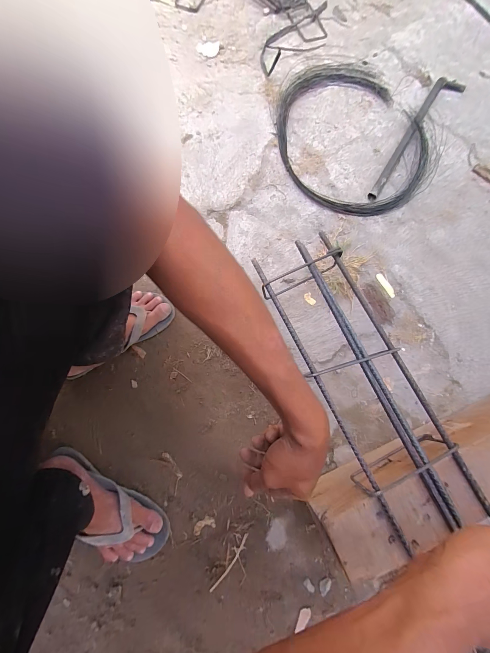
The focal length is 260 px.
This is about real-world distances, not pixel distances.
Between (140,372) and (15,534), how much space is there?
0.30 metres

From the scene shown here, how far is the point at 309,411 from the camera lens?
0.24 meters

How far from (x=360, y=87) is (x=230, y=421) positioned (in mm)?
936

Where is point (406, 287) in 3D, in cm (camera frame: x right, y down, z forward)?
(36.4, -8.8, 58.4)

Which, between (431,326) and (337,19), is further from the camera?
(337,19)

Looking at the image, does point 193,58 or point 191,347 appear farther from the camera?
point 193,58

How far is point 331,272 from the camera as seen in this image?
58.8 cm

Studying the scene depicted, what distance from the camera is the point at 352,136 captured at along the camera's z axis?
68.1 centimetres

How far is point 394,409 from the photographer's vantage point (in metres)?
0.37

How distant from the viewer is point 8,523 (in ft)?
0.95

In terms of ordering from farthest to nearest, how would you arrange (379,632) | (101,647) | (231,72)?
1. (231,72)
2. (101,647)
3. (379,632)

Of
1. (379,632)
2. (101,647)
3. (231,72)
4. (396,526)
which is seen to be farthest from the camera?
(231,72)

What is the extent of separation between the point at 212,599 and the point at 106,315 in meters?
0.53

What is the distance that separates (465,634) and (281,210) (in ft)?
2.21

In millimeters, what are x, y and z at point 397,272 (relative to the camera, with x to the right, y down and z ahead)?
(348, -122, 593)

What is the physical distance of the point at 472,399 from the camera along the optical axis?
527 mm

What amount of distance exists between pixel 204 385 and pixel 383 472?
0.35m

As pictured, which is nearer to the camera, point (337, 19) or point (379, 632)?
point (379, 632)

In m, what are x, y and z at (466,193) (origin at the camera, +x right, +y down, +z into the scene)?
(0.557, -0.334, 0.653)

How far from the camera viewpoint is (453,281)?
1.928 feet

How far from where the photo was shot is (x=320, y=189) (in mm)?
645

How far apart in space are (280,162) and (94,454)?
0.79m

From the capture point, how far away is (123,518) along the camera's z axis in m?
0.45
